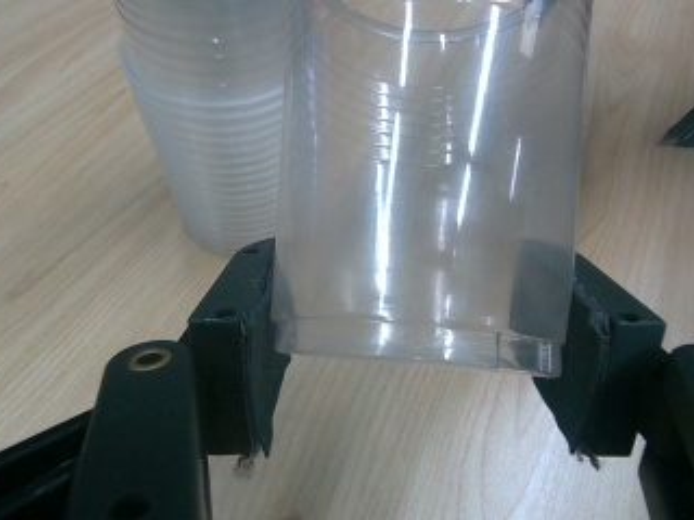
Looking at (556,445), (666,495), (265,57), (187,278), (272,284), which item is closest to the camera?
(666,495)

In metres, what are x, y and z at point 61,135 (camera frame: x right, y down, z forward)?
(-0.164, -0.072, 0.273)

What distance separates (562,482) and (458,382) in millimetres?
53

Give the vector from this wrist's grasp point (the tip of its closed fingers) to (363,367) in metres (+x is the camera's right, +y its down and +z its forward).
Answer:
(-0.006, 0.039, 0.088)

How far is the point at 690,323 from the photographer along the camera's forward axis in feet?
0.720

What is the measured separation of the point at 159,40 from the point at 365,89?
3.83 inches

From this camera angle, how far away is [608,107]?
311 millimetres

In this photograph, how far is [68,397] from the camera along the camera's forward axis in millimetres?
188

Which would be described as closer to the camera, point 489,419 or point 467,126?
point 467,126

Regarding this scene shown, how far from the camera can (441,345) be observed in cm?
7.6

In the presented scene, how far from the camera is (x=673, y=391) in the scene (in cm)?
6.5

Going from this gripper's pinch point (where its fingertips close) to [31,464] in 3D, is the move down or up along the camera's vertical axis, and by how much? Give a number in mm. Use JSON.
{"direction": "down", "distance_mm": 21}

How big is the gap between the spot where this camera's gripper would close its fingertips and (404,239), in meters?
0.036

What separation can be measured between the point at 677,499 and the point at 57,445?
85 millimetres

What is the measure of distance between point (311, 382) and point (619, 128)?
0.257 metres

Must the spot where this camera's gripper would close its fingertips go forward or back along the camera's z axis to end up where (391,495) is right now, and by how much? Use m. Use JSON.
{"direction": "forward", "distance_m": 0.061}

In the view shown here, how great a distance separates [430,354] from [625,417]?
0.114 ft

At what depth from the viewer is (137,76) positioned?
0.517ft

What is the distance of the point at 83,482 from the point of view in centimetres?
5.0

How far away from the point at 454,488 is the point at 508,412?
0.039 meters

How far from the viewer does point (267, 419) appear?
0.280ft

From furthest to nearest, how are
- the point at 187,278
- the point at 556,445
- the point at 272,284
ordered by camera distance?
1. the point at 187,278
2. the point at 556,445
3. the point at 272,284

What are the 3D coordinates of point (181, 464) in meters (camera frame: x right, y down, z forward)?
(-0.018, 0.023, 0.052)

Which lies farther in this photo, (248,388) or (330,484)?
(330,484)

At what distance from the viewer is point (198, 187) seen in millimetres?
190

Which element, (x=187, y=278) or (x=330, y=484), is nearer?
(x=330, y=484)

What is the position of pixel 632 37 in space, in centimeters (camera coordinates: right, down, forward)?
(22.6, -17.7, 36.4)
